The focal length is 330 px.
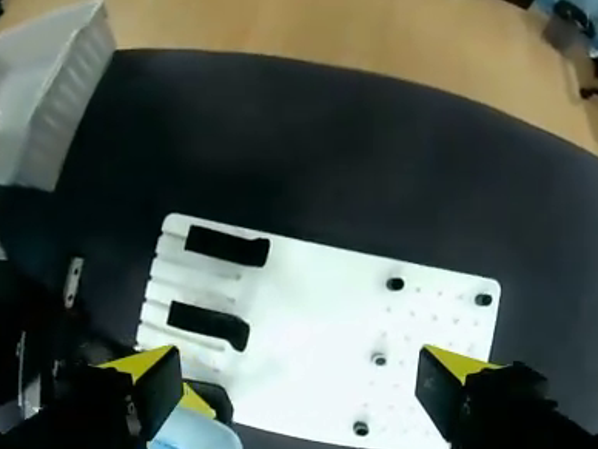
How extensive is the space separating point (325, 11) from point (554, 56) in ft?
3.968

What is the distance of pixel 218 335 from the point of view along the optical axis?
8.82 inches

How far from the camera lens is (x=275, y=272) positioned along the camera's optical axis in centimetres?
25.4

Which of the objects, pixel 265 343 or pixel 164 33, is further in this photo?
pixel 164 33

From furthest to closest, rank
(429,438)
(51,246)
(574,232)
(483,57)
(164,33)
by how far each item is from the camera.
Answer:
(164,33) → (483,57) → (51,246) → (574,232) → (429,438)

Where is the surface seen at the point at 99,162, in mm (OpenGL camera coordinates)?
(-209, 66, -293)

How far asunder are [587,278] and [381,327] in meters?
0.237

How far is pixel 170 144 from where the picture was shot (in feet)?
0.955

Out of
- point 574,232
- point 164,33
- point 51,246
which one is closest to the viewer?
point 574,232

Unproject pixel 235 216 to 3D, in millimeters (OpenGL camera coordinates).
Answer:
(-54, 7, -270)

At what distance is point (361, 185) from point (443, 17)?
1.477 meters

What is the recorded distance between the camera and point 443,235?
0.843ft

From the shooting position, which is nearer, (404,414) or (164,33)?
(404,414)

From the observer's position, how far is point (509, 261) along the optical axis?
0.811ft

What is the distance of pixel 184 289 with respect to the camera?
0.833 ft

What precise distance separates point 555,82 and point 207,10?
172.7 cm

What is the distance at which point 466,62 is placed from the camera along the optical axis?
1144 mm

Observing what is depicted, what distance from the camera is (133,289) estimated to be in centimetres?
26.1

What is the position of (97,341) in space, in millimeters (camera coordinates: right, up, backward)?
(-102, -58, -134)

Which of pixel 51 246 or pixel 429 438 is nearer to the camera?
pixel 429 438

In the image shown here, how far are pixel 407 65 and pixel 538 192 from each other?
1.098m

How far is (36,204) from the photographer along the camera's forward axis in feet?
0.946

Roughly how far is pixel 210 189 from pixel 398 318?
0.626 ft
